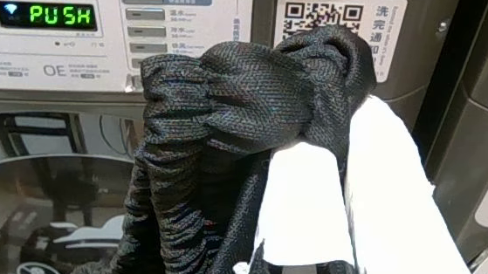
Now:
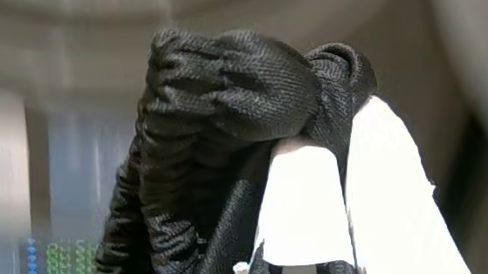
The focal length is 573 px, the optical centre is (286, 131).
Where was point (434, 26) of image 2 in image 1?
out of view
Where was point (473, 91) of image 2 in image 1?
out of view
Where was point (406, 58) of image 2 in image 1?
out of view
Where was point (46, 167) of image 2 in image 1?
out of view
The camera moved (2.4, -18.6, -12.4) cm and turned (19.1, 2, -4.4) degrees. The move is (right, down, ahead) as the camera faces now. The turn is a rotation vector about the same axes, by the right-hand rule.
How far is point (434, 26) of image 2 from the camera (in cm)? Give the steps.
Same point in image 1: out of view, so can't triangulate
Depth ≈ 40.8 cm
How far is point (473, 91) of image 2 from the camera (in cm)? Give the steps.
Same point in image 1: out of view, so can't triangulate
Depth ≈ 43.0 cm
